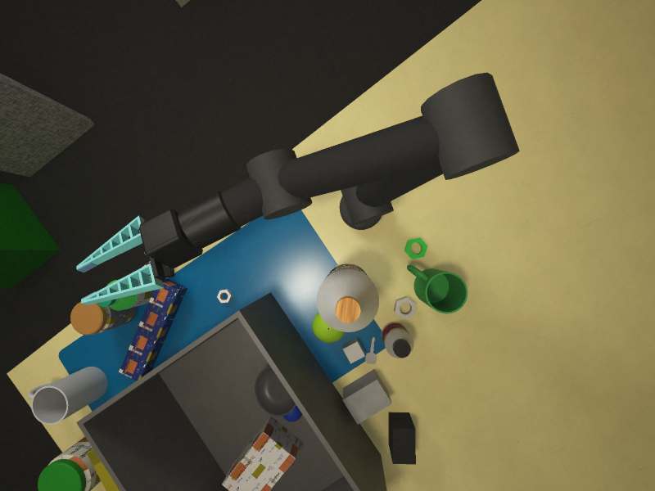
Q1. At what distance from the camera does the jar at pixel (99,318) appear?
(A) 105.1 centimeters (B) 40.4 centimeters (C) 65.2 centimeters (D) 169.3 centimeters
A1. C

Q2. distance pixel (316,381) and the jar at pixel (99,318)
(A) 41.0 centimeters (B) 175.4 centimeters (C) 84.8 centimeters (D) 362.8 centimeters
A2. A

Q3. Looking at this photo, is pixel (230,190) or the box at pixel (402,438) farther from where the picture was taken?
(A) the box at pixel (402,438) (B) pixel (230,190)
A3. A

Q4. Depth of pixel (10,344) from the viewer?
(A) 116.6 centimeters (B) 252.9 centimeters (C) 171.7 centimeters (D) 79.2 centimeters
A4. C

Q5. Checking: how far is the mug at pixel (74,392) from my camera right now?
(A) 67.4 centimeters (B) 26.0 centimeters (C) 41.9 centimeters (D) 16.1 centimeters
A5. A

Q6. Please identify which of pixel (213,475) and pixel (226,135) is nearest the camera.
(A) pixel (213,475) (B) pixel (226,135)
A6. A

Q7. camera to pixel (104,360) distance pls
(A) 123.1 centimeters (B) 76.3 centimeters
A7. B

